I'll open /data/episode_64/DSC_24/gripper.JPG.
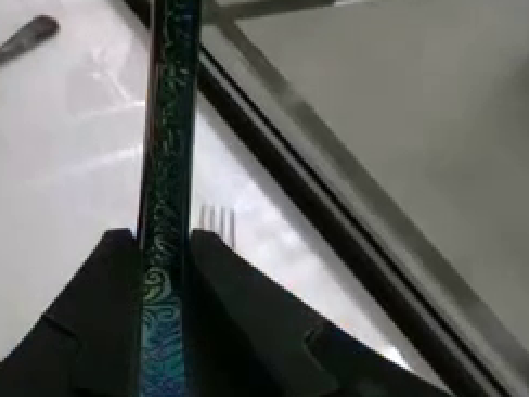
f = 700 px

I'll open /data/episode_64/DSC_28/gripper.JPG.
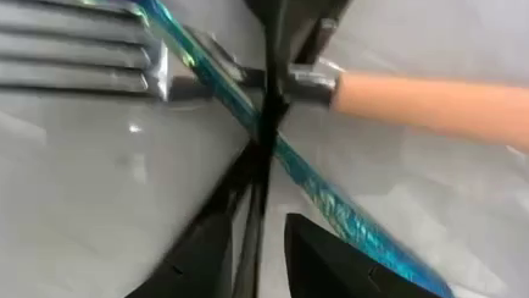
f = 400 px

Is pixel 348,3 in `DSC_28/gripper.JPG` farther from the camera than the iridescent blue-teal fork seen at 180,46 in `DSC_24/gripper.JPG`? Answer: yes
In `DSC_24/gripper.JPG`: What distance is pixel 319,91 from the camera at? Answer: around 209 centimeters
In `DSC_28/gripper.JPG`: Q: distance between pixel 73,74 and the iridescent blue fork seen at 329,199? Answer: around 8 centimeters
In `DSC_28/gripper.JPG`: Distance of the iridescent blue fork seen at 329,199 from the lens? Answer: around 12 centimeters
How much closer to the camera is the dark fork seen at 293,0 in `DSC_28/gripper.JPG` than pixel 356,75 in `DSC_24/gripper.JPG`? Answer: 213 centimeters
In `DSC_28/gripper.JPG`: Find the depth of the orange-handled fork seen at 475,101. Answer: around 11 centimeters
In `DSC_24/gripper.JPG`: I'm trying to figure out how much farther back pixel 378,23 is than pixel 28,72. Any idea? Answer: around 205 centimeters
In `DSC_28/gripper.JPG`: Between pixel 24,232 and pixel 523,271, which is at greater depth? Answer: pixel 523,271
